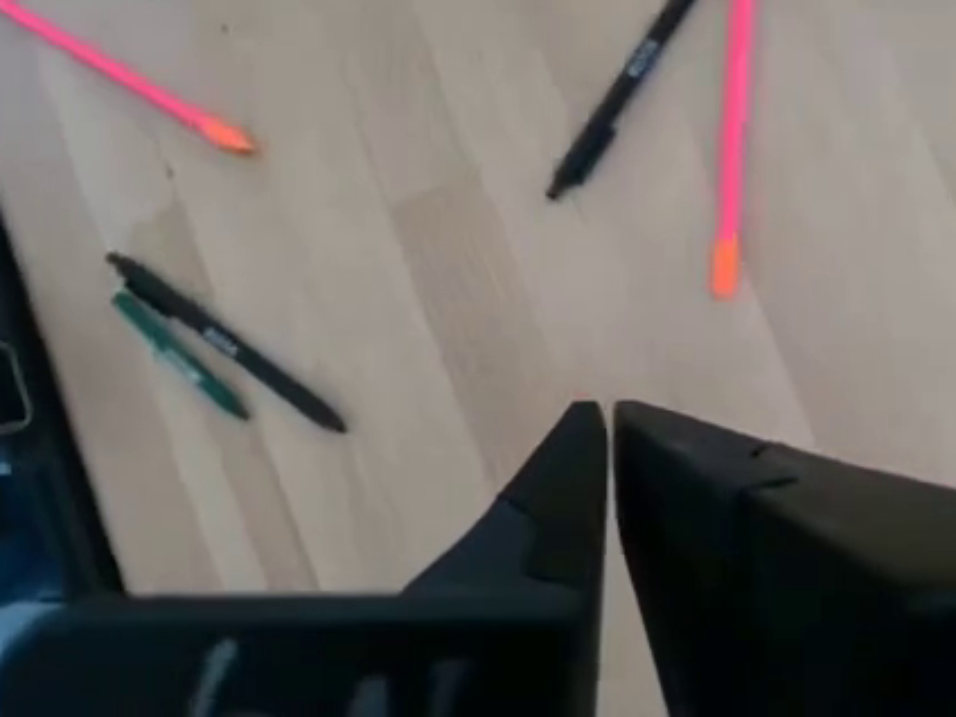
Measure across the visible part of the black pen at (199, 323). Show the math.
Physical size ≈ 14.6 cm
Opposite edges: (109, 259), (346, 428)
Size in the image = √((346 − 109)² + (428 − 259)²) = 291 px
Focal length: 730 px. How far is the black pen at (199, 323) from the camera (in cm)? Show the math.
Distance from the camera = focal length × physical size ÷ size in the image = 730 × 14.6 ÷ 291 = 36.6 cm
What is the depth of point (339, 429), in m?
0.337
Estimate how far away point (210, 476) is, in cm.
34.9
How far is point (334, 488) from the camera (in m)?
0.341
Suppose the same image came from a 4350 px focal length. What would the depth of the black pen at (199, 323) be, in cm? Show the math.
Distance from the camera = focal length × physical size ÷ size in the image = 4350 × 14.6 ÷ 291 = 218.2 cm
